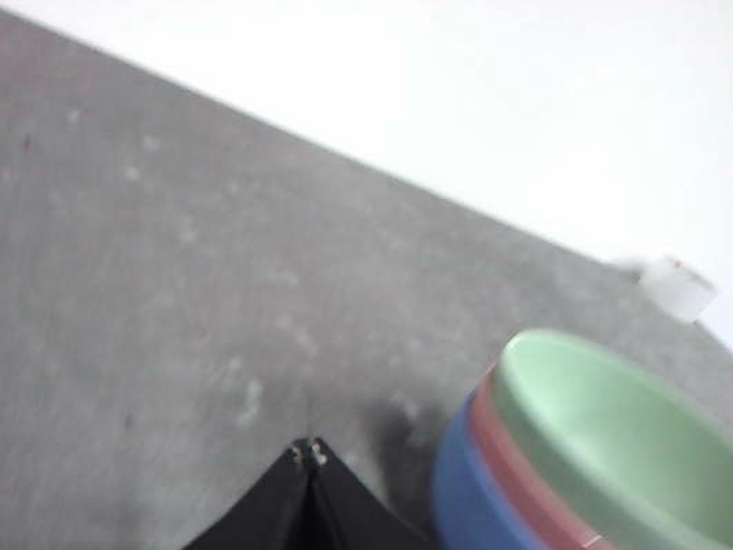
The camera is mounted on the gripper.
> To spot the red bowl at <554, 521> near the beginning of an edge-to-edge sweep of the photo, should the sweep begin at the left or right edge?
[1] right
[2] left
1
> If a hook dragged the green bowl at <634, 459> horizontally until it lined up with the picture's centre, would it move right or left?
[1] right
[2] left
2
